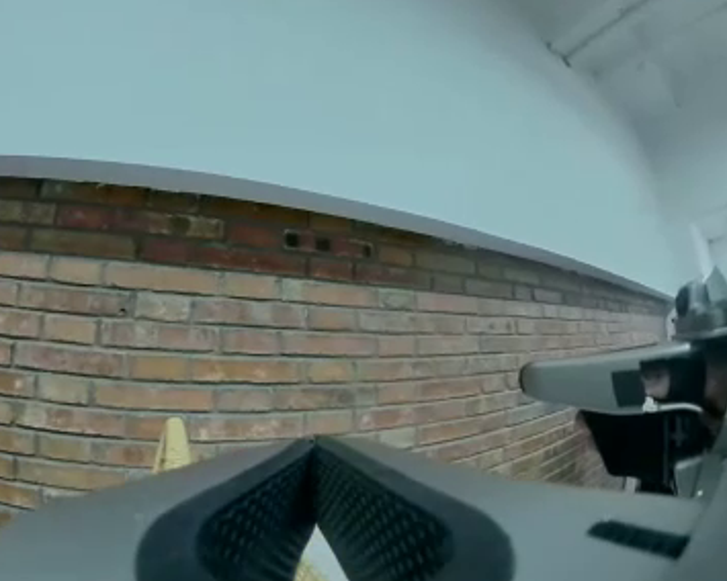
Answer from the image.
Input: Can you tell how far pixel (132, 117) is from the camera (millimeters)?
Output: 410 mm.
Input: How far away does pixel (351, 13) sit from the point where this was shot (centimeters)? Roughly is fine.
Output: 71 cm.
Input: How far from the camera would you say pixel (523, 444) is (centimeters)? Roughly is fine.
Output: 98 cm.
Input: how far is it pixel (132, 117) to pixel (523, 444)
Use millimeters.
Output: 1402 mm.
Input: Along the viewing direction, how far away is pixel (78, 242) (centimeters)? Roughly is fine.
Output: 45 cm.
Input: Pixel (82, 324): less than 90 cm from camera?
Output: Yep.
